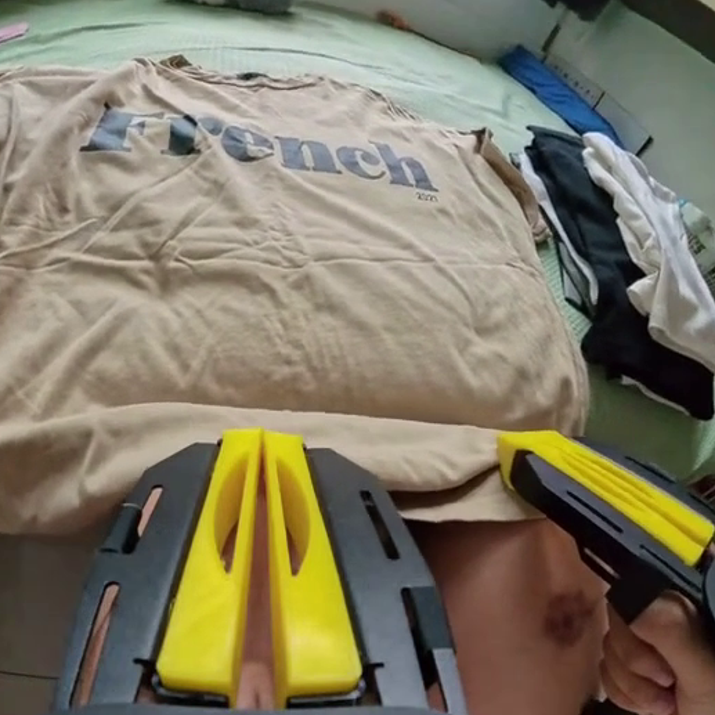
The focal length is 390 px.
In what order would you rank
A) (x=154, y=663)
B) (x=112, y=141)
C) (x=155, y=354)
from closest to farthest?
(x=154, y=663), (x=155, y=354), (x=112, y=141)

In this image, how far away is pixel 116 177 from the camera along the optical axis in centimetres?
29.2

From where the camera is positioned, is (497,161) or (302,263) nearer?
(302,263)

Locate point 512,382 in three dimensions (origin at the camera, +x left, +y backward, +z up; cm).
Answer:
(-13.8, -34.2, -1.7)

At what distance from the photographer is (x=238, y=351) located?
263 millimetres

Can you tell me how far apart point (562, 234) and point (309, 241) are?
0.337 m

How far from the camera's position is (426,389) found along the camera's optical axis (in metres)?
0.305

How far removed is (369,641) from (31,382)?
260 millimetres

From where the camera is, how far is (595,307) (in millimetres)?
408

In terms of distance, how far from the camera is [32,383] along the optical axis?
19.7 cm

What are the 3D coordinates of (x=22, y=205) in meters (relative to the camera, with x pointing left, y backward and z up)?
(0.243, -0.222, 0.138)

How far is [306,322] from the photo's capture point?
0.948 feet

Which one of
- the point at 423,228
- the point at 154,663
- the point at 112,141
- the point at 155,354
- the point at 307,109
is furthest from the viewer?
the point at 307,109

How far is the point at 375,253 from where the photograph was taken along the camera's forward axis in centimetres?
35.1

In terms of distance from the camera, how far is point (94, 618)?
0.163 ft

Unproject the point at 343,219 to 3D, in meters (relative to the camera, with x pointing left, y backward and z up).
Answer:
(0.009, -0.367, 0.131)

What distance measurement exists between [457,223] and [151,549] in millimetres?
440

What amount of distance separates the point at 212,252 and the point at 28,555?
600mm

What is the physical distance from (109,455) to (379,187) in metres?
0.374

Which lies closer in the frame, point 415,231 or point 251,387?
point 251,387

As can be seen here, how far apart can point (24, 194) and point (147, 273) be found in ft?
0.414

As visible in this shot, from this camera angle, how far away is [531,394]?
347mm

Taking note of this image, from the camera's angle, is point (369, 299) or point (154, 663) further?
point (369, 299)
